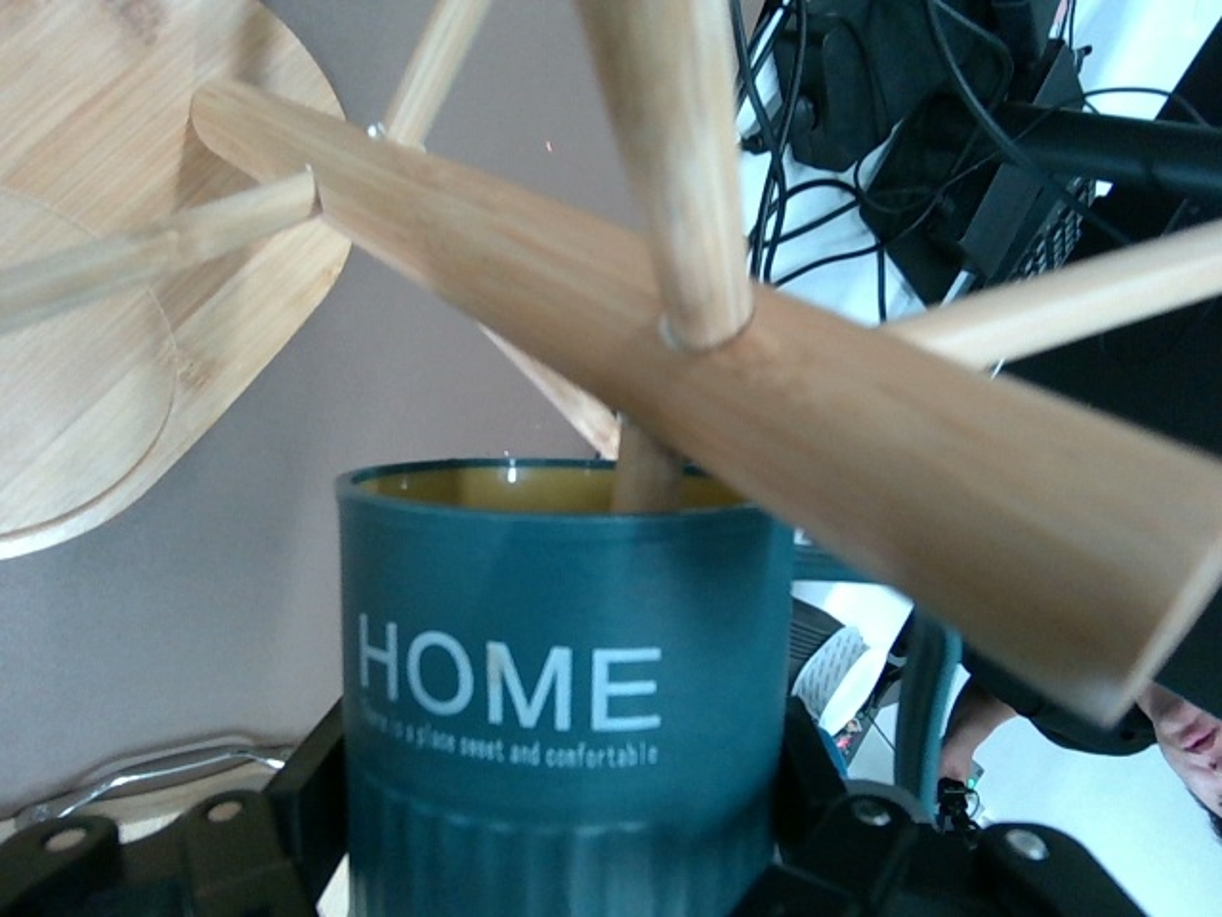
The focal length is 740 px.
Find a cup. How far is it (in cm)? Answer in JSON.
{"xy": [566, 667], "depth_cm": 9.6}
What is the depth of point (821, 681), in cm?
67.8
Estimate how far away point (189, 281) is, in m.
0.256
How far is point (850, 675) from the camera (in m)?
0.687
